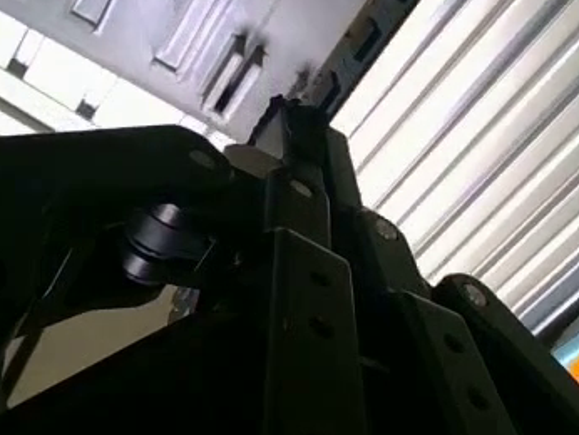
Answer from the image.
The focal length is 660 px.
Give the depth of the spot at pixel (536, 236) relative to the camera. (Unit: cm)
About 38.3 cm.
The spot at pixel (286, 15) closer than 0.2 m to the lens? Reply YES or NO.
NO.
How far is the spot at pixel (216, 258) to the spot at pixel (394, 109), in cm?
About 25.0 cm.
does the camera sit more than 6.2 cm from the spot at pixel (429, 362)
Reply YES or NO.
YES.
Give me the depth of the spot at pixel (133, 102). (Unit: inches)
About 13.4 in.
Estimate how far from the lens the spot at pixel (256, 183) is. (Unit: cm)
About 12.0 cm.
